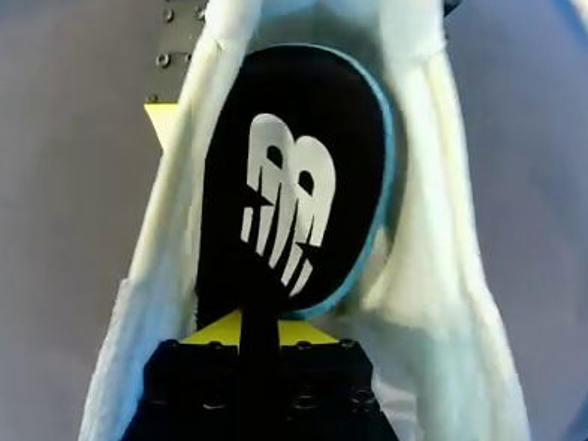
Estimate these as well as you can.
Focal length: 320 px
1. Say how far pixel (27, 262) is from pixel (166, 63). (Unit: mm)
Around 146 millimeters.
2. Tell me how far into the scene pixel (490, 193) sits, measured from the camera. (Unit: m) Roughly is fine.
Depth: 0.16 meters.
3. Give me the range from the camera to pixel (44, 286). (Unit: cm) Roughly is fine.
I'd say 14 centimeters.
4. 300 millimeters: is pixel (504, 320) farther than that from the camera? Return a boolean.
False
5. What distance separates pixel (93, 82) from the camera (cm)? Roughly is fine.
Roughly 15 centimeters.
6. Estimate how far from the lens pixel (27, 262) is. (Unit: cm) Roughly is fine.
Maybe 14 centimeters.
